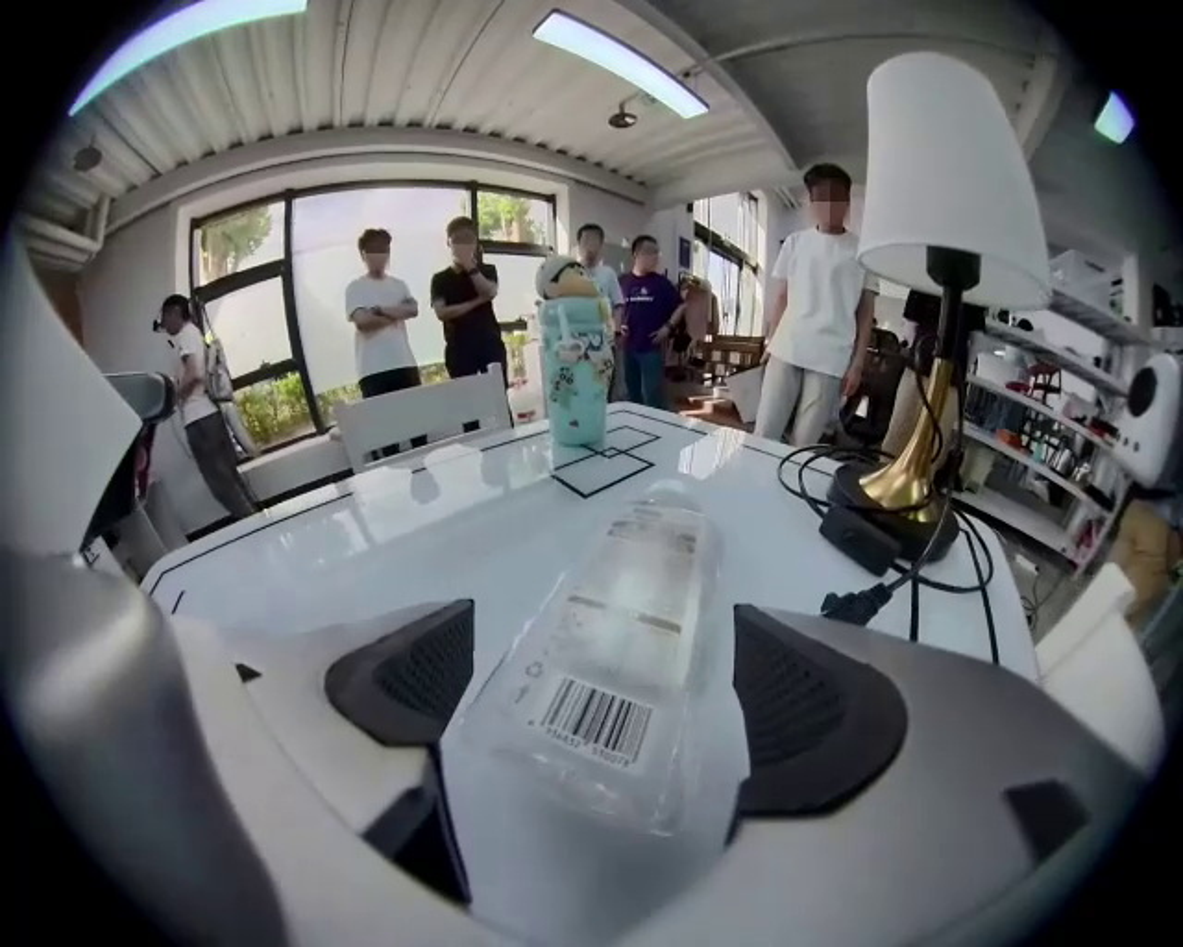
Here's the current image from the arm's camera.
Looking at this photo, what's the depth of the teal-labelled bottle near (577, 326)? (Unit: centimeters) 27.2 cm
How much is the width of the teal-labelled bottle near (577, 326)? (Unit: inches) 3.1 in
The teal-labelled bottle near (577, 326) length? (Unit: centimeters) 16.7 cm
